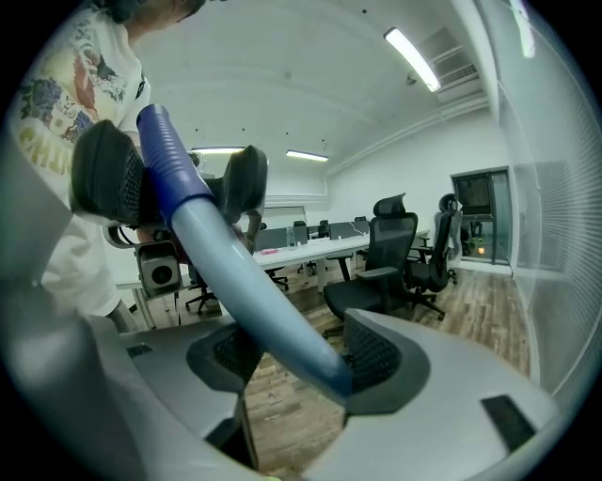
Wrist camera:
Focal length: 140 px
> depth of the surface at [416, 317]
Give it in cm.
About 114.7 centimetres.
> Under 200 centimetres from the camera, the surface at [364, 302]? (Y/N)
Y.
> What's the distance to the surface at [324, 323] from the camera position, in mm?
About 1373 millimetres.
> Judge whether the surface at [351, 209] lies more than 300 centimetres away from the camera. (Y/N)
Y.
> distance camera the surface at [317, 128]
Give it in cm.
About 301.1 centimetres.
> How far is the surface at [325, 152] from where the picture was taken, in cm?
About 413.0 centimetres.
